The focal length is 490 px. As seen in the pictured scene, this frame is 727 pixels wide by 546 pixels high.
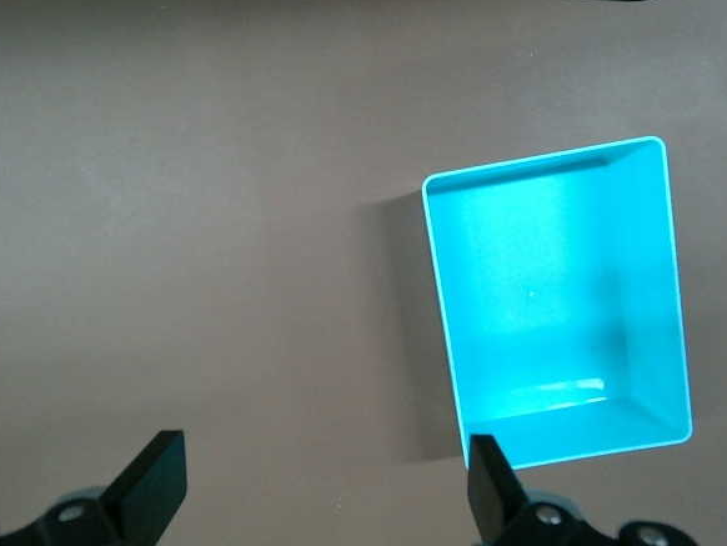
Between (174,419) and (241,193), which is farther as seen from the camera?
(174,419)

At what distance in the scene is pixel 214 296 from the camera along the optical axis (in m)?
0.590

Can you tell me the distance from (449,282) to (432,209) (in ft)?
0.296

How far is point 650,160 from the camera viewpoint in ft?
1.561

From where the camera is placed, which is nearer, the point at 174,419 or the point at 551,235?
the point at 551,235

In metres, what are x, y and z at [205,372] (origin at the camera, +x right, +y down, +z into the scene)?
(-0.197, 0.125, 0.603)

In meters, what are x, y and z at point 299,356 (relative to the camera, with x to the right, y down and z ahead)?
(-0.079, 0.103, 0.598)

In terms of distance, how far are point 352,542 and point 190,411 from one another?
272mm

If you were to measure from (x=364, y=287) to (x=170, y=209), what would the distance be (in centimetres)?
25.0

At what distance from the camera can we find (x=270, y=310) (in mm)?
591

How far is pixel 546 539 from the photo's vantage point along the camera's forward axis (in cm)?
9.8

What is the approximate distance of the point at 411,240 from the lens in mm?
576

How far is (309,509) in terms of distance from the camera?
2.055 feet

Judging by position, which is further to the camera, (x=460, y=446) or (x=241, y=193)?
(x=460, y=446)

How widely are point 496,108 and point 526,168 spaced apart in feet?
0.283

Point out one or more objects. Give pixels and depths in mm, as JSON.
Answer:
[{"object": "empty bin", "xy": [541, 161], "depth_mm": 491}]

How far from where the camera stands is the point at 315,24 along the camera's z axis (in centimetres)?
54.3

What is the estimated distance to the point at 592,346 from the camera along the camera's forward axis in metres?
0.589
